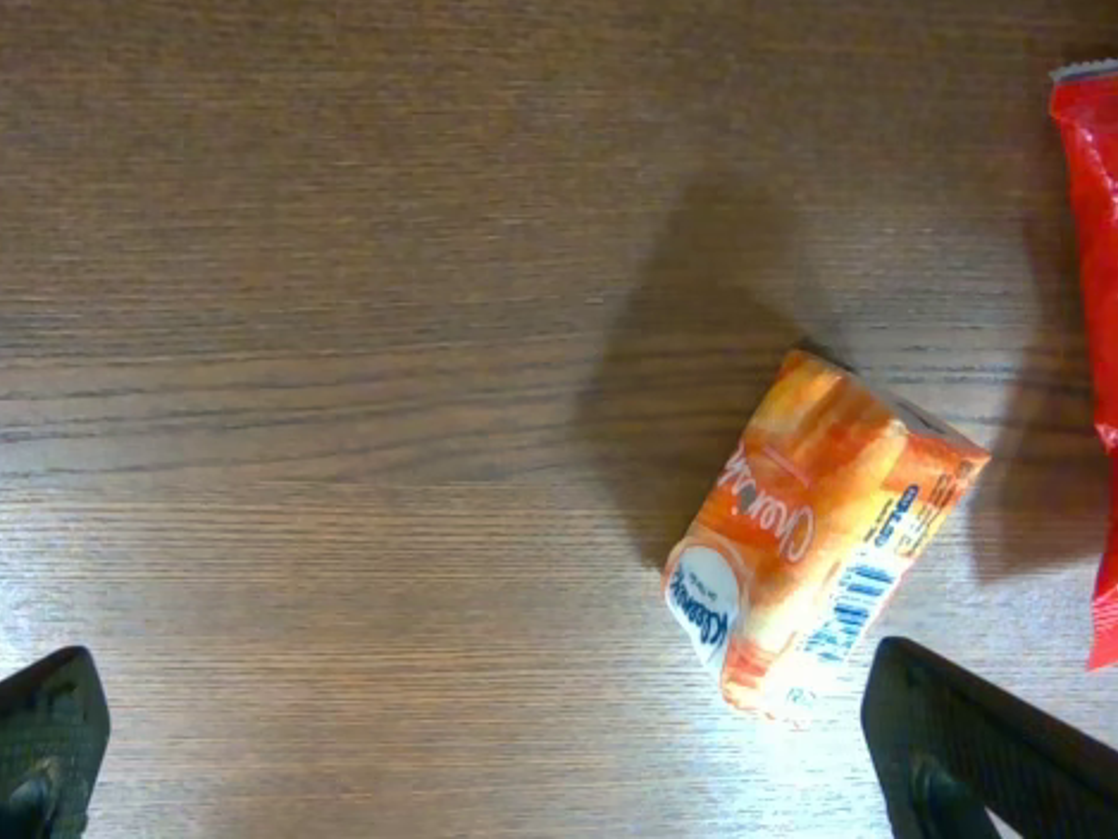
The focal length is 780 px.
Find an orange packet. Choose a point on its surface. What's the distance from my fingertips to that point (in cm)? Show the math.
Where the fingertips would meet: pixel (482, 685), depth ≈ 9.5 cm
Orange packet: pixel (847, 477), depth ≈ 15.8 cm
Ahead = object depth - fingertip depth = 15.8 - 9.5 = 6.3 cm
Right of the fingertips ≈ 7.4 cm
Down from the fingertips ≈ -2.0 cm
Distance = √(ahead² + right² + down²) = √(6.3² + 7.4² + (-2.0)²) = 9.9 cm
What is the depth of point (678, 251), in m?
0.19
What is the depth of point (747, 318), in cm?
19.5
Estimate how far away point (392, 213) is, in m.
0.18
